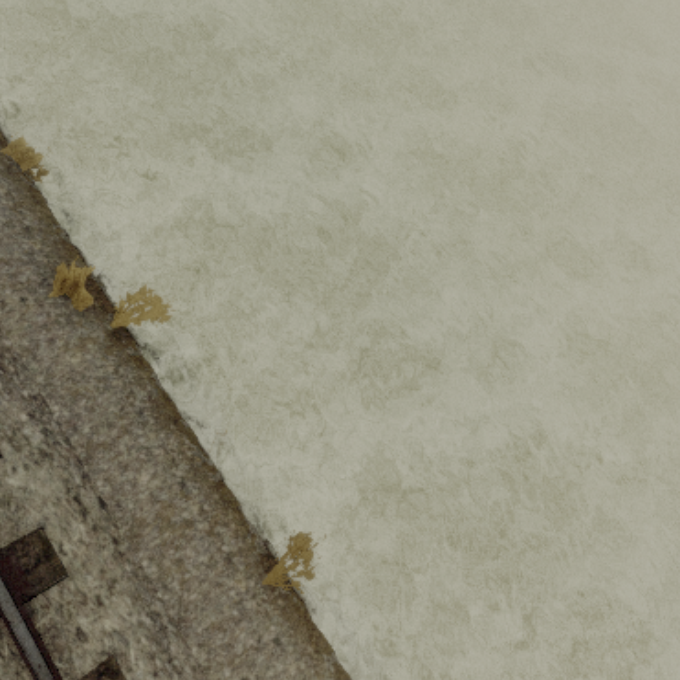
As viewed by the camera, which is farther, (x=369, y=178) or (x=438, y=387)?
(x=369, y=178)

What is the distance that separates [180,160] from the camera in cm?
1078

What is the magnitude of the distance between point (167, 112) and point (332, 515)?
7.80 metres

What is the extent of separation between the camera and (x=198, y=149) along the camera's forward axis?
11.0 m

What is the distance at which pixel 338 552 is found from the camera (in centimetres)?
843

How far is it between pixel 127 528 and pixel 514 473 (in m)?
5.78

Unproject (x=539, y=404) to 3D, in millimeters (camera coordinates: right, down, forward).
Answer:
(3668, 1157, 10400)

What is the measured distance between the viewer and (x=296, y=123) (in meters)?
12.0

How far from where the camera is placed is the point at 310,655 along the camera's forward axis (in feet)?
22.6

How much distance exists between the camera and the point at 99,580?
21.4ft

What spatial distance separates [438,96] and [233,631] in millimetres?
11981

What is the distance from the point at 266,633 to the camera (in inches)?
268

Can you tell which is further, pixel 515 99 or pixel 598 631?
pixel 515 99

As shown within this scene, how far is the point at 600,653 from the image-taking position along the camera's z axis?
861cm

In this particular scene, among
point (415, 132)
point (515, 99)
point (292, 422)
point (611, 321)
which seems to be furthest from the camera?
point (515, 99)

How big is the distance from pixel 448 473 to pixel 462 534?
2.99 feet

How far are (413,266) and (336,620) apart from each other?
19.9 feet

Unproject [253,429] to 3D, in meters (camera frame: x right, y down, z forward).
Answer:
(-1.16, 1.25, 8.92)

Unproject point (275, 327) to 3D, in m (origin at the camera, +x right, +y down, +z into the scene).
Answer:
(-0.97, -0.25, 9.76)

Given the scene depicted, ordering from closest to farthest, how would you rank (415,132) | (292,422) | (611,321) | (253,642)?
1. (253,642)
2. (292,422)
3. (611,321)
4. (415,132)

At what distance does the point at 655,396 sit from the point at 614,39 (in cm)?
1331

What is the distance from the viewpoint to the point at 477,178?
12763mm

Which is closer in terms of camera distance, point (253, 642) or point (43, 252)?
point (253, 642)
